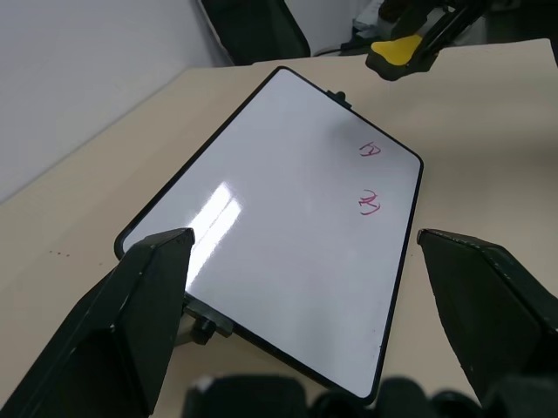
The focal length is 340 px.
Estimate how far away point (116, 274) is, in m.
0.067
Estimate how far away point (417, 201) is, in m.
0.369
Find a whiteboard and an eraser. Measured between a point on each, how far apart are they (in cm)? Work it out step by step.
Whiteboard: at (269, 235), depth ~ 27.5 cm
Eraser: at (394, 49), depth ~ 29.3 cm
Difference in the image plane ~ 19.3 cm
Depth difference = 29.3 - 27.5 = 1.8 cm
Distance = sqrt(difference in the image plane**2 + depth difference**2) = sqrt(19.3**2 + 1.8**2) = 19.4 cm
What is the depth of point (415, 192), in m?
0.369
